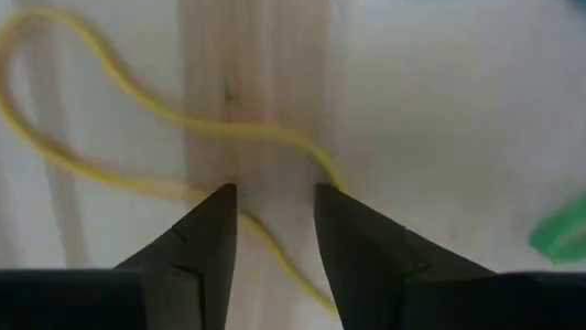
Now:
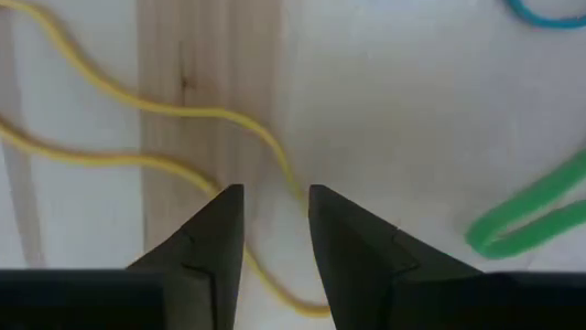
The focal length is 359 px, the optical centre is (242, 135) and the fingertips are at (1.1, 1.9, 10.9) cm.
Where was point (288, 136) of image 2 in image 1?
[335, 149]
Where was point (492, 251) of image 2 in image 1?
[559, 255]
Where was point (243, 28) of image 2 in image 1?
[287, 40]
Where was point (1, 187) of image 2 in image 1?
[46, 207]
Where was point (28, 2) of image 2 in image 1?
[66, 12]
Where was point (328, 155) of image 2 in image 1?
[378, 166]
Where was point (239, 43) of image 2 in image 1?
[283, 56]
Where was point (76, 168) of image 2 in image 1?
[121, 189]
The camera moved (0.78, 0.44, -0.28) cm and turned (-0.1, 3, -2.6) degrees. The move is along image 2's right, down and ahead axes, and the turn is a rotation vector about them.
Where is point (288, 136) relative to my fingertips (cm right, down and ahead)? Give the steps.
In image 1: (335, 149)
Lens distortion: small
With the camera's turn undone = (335, 149) rotated by (0.1, -3, 2.6) degrees = (314, 152)
Disparity in x = 314 - 288 = 26 px
Pixels from centre = 314 - 242 = 72 px
Depth = (focal length · move right - pixels from centre · move ahead) / disparity = (359 · 0.78 - 72 · (-0.28)) / 26 = (280.02 - (-20.16)) / 26 = 300.18 / 26 = 11.5 cm
Right of the camera = (x - centre x) · depth / focal length = (288 - 242) · 11.5 / 359 = 1.5 cm
Down from the camera = (y - centre y) · depth / focal length = (136 - 135) · 11.5 / 359 = 0.0 cm
Offset = (right, down, depth) - fingertips = (1.5, 0.0, 11.5) - (1.1, 1.9, 10.9) = (0.4, -1.9, 0.6) cm
Would the fingertips close on that exact spot? maybe
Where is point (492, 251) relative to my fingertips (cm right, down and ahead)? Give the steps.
In image 1: (559, 255)
Lens distortion: small
With the camera's turn undone = (559, 255) rotated by (0.1, -3, 2.6) degrees = (521, 262)
Disparity in x = 521 - 492 = 29 px
Pixels from centre = 521 - 242 = 279 px
Depth = (focal length · move right - pixels from centre · move ahead) / disparity = (359 · 0.78 - 279 · (-0.28)) / 29 = (280.02 - (-78.12)) / 29 = 358.14 / 29 = 12.3 cm
Right of the camera = (x - centre x) · depth / focal length = (492 - 242) · 12.3 / 359 = 8.6 cm
Down from the camera = (y - centre y) · depth / focal length = (251 - 135) · 12.3 / 359 = 4.0 cm
Offset = (right, down, depth) - fingertips = (8.6, 4.0, 12.3) - (1.1, 1.9, 10.9) = (7.5, 2.1, 1.4) cm
Would the fingertips close on that exact spot? no
